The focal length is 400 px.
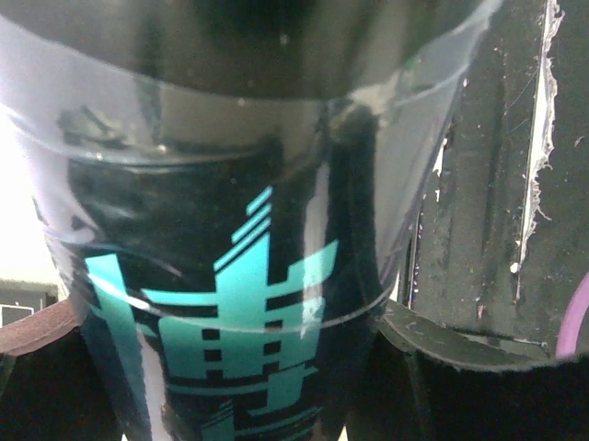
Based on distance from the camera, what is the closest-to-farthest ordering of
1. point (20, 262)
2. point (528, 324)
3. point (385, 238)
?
point (385, 238) < point (528, 324) < point (20, 262)

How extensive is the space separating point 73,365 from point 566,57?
1.004 ft

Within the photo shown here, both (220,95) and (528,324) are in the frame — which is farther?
(528,324)

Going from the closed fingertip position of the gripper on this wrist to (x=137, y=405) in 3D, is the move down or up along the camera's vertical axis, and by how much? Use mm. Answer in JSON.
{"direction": "down", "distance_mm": 20}

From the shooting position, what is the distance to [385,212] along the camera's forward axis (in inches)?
2.50

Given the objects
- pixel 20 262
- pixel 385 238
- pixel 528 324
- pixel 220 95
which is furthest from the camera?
pixel 20 262

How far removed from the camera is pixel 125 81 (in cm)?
4.6

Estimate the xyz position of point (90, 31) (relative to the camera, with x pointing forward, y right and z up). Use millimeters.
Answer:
(43, -23, 22)

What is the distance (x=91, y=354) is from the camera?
2.81 inches

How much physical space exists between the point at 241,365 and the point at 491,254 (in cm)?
24.4

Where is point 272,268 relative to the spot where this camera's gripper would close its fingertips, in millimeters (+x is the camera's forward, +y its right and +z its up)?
(-89, 17, 11)

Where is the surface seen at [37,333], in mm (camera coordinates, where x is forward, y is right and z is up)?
(75, -52, -23)

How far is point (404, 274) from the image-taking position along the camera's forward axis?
28.3 centimetres

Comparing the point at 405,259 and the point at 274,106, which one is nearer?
the point at 274,106

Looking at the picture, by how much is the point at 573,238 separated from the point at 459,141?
9.0 centimetres

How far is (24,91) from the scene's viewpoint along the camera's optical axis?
1.89 inches

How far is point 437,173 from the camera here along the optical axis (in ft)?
0.91

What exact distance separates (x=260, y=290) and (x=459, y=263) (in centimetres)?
24.3

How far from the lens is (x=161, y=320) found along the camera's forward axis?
0.06 metres

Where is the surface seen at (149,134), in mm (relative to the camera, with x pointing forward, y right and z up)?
(48, -18, 11)

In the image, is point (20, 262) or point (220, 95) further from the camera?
point (20, 262)

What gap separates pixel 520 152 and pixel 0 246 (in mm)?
437

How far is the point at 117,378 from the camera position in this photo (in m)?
0.07

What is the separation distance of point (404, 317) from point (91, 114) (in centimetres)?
7.9

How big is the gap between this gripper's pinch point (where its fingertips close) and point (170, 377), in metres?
0.08

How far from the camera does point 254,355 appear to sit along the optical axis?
67mm

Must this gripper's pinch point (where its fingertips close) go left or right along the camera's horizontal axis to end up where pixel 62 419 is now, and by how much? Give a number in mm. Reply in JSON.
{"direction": "left", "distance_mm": 17}
